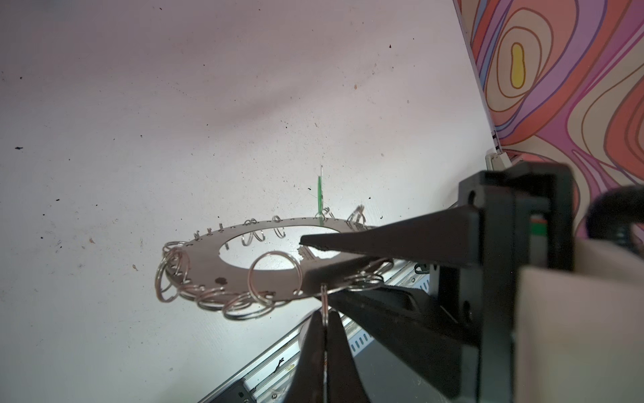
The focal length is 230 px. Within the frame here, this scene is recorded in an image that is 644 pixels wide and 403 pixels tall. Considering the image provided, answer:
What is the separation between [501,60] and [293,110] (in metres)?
0.539

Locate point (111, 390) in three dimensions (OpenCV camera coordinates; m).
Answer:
(-0.318, 0.269, 0.337)

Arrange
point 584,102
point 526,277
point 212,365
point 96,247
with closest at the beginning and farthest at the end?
point 526,277 < point 96,247 < point 212,365 < point 584,102

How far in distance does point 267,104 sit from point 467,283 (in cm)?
38.5

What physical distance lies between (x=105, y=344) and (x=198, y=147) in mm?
305

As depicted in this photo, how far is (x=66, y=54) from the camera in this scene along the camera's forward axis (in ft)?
0.989

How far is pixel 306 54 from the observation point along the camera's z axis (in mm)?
407

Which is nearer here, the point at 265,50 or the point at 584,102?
the point at 265,50

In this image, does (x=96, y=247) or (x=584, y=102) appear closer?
(x=96, y=247)

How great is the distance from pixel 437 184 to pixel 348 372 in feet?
1.745

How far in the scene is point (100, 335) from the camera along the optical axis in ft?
1.081

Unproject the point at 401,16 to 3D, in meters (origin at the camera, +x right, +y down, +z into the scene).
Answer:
(0.161, -0.352, 0.468)

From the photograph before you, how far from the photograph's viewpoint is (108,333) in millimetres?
333

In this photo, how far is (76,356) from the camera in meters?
0.321

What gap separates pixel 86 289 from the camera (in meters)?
0.321

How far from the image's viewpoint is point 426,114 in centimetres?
50.2

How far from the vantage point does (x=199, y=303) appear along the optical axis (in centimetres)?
11.2

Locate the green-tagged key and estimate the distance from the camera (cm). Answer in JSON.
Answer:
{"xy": [319, 190], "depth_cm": 42.9}

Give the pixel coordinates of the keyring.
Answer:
(209, 269)
